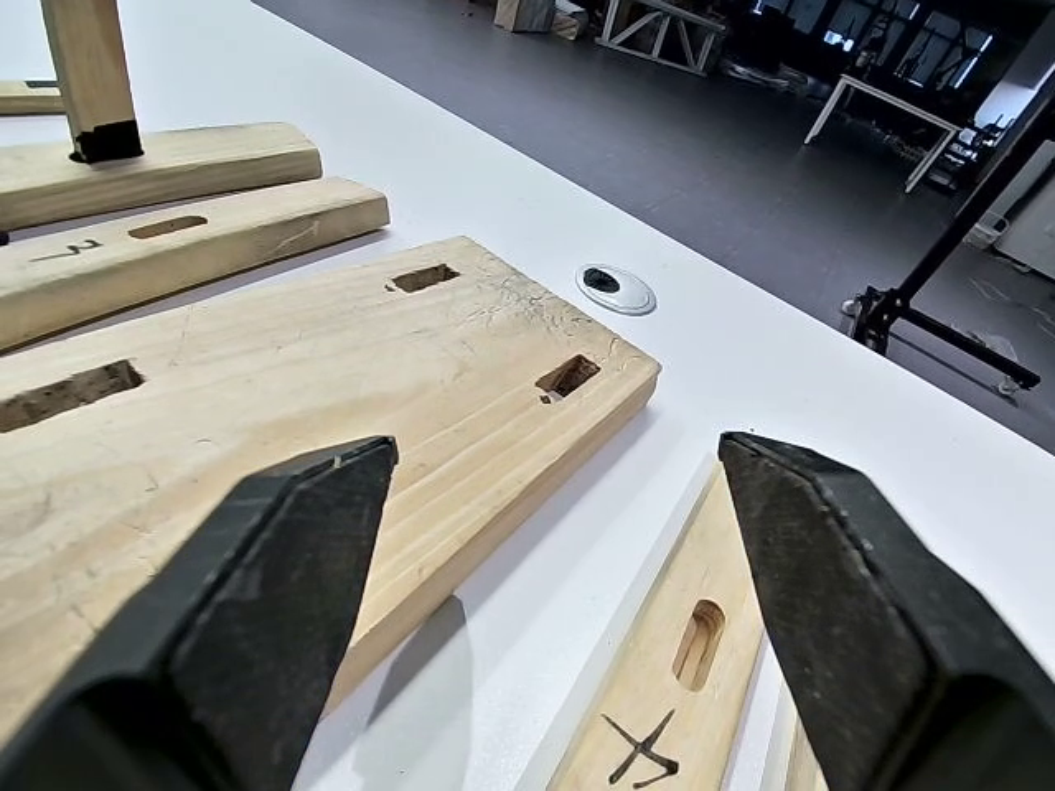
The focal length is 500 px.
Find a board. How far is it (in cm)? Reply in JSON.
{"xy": [68, 279], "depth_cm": 18.6}
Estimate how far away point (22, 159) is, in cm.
21.8
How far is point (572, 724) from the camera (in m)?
0.145
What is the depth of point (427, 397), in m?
0.184
